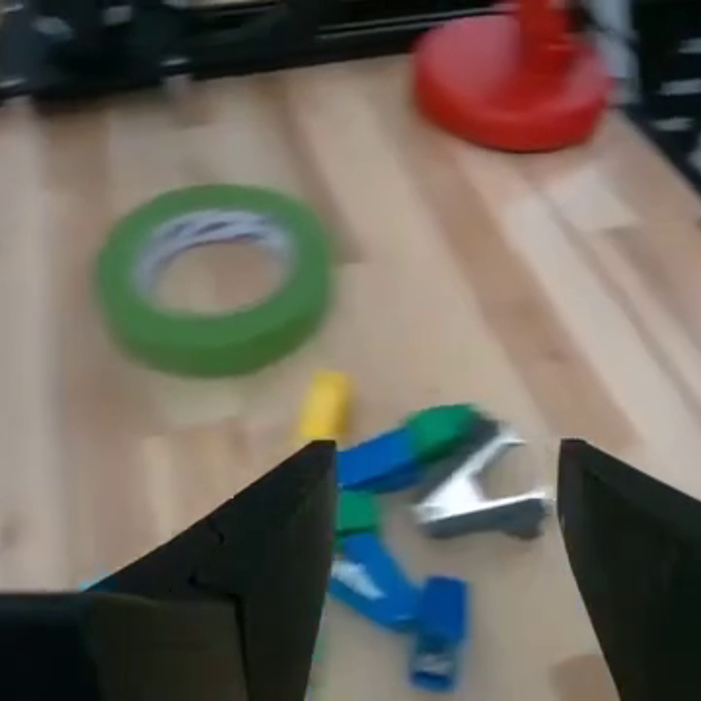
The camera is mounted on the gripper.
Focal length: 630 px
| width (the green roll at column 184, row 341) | 115 millimetres |
